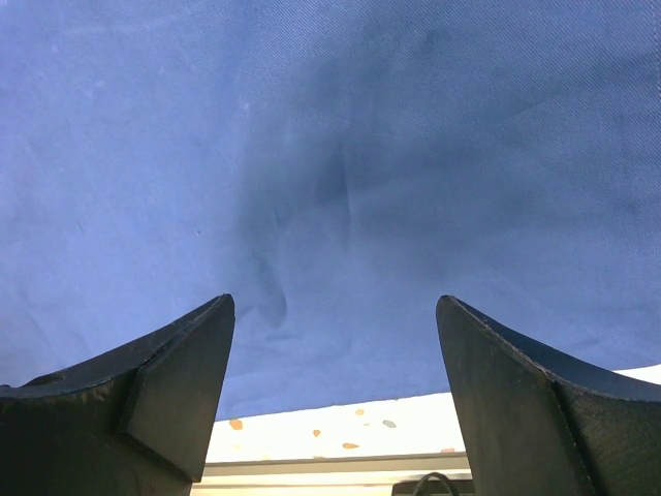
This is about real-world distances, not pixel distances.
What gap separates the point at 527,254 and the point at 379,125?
82mm

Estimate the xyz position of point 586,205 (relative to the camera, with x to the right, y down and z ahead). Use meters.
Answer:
(0.094, -0.019, 0.153)

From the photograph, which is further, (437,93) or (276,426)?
(276,426)

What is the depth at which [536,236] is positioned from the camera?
0.164m

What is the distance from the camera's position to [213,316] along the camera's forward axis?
12.3cm

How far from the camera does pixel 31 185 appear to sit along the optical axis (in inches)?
8.37

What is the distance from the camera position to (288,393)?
252mm

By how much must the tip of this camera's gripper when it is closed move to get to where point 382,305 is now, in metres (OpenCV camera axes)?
(0.023, 0.007, 0.053)

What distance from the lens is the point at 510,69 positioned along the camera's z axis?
13.5 centimetres

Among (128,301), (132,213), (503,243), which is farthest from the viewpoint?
(128,301)

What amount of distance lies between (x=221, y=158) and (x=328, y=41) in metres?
0.067

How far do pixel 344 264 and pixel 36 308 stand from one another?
222mm

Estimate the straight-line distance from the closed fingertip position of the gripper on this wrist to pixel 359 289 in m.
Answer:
0.052

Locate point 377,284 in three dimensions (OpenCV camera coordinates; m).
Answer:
(0.019, 0.015, 0.196)

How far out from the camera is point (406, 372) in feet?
0.718

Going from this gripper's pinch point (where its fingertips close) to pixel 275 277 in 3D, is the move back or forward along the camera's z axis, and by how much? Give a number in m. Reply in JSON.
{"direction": "forward", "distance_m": 0.056}

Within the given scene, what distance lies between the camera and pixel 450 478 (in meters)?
0.273

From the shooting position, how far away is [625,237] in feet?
0.505

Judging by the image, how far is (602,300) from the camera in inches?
6.66

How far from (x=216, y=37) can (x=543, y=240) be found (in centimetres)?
15.0

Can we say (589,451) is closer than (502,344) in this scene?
Yes

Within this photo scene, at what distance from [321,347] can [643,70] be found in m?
0.182

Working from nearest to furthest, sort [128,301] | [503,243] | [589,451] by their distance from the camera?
1. [589,451]
2. [503,243]
3. [128,301]

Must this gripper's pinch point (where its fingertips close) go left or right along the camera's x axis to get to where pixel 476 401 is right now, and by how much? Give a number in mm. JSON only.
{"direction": "right", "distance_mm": 37}

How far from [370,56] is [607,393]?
0.126 metres

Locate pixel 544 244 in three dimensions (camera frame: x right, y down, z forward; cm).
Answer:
(8.4, -0.4, 16.5)
